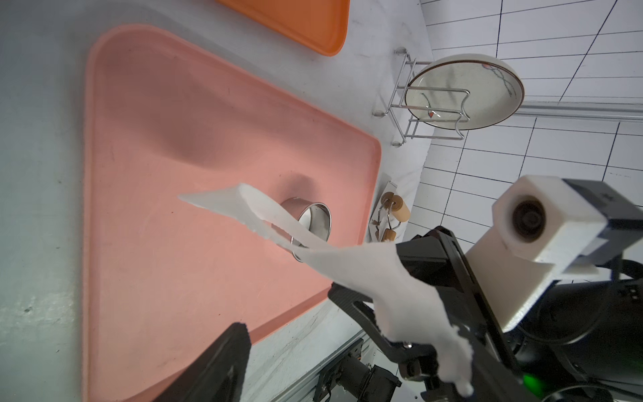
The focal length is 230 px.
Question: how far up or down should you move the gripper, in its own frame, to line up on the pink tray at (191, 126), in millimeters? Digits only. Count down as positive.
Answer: -57

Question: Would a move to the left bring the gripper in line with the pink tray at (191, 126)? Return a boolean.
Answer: True

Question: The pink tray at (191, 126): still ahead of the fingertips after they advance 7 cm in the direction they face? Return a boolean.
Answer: True

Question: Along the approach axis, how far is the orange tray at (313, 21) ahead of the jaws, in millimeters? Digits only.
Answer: 240

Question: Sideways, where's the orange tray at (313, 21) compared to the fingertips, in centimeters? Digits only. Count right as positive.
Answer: -1.6

